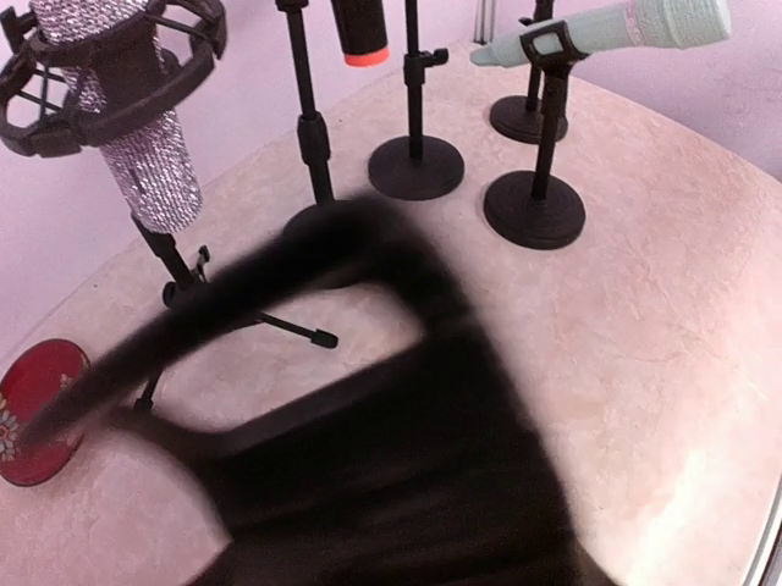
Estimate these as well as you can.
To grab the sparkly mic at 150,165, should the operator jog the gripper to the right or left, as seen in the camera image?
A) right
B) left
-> B
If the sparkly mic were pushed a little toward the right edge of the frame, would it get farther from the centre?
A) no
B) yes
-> A
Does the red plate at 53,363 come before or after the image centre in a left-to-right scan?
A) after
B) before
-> B
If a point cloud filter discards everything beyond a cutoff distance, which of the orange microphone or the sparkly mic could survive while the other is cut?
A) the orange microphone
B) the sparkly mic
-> B
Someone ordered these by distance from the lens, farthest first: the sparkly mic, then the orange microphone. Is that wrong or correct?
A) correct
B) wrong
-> B
